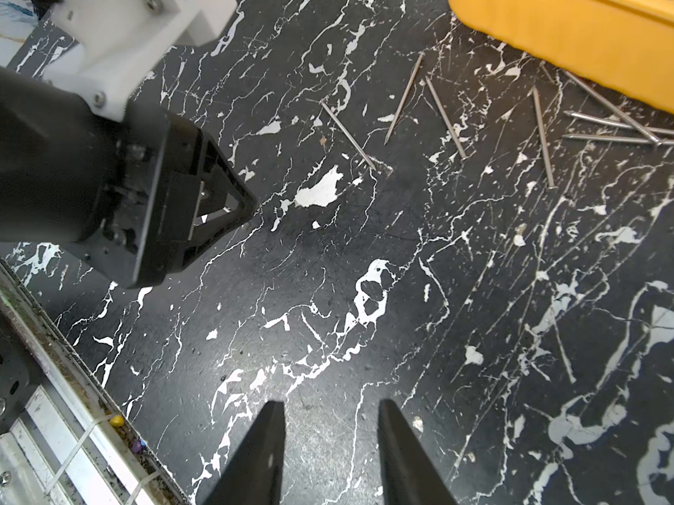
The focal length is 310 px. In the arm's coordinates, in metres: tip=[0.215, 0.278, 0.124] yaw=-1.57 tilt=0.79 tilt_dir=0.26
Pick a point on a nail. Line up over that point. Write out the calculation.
Nail: at (638, 126)
Going straight down, the gripper lands at: (374, 377)
Error right in the image ≈ 0.166 m
Error up in the image ≈ 0.140 m
Image right, in the arm's axes = (cos(yaw), sin(yaw)) = (cos(-1.57), sin(-1.57)) = (0.001, -1.000)
Image up, in the arm's axes = (-sin(yaw), cos(yaw)) = (1.000, 0.001)
Move = error right × image right + error up × image up = 0.166 × (0.001, -1.000) + 0.140 × (1.000, 0.001) = (0.140, -0.166) m
Goal = tip + move = (0.215, 0.278) + (0.140, -0.166) = (0.355, 0.112) m
Distance to move = √(0.140² + (-0.166)²) = 0.217 m
Already lined up (within 0.02 m)? 0.217 ≥ 0.02, so no
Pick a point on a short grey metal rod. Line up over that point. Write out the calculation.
Short grey metal rod: at (570, 113)
Going straight down, the gripper lands at: (374, 377)
Error right in the image ≈ 0.135 m
Error up in the image ≈ 0.157 m
Image right, in the arm's axes = (cos(yaw), sin(yaw)) = (cos(-1.57), sin(-1.57)) = (0.001, -1.000)
Image up, in the arm's axes = (-sin(yaw), cos(yaw)) = (1.000, 0.001)
Move = error right × image right + error up × image up = 0.135 × (0.001, -1.000) + 0.157 × (1.000, 0.001) = (0.157, -0.135) m
Goal = tip + move = (0.215, 0.278) + (0.157, -0.135) = (0.372, 0.143) m
Distance to move = √(0.157² + (-0.135)²) = 0.207 m
Already lined up (within 0.02 m)? 0.207 ≥ 0.02, so no
